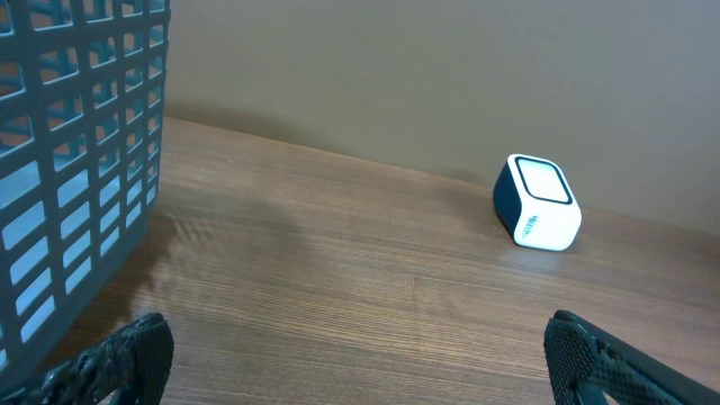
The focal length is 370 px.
<question>To center the gripper on the white barcode scanner, go left or right?
[A] right
[B] left</question>
<answer>[A]</answer>
<question>How deep is the white barcode scanner relative to the fingertips, in the gripper's pointing direction?
[A] 61.5 inches
[B] 14.1 inches
[C] 128.3 inches
[D] 29.5 inches</question>
<answer>[B]</answer>
